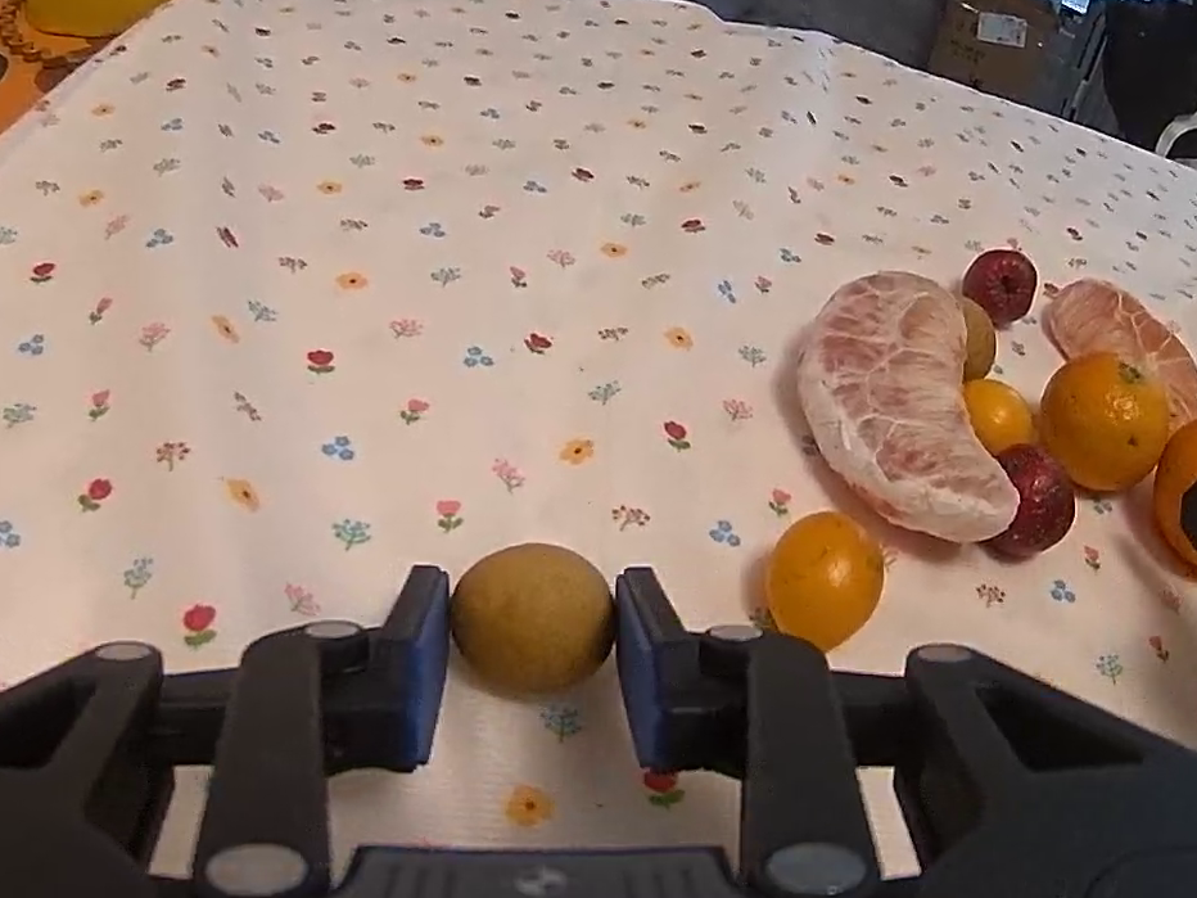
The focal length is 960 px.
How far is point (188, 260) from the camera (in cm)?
21.9
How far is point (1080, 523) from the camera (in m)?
0.222
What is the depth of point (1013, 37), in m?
2.112
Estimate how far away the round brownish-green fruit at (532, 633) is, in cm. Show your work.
Actual span ~ 2.4 cm
Edge pixels: (532, 544), (532, 693)
Span in the image = 693 - 544 = 149 px
Depth = focal length * actual span / span in the image = 960 * 2.4 / 149 = 15.5 cm
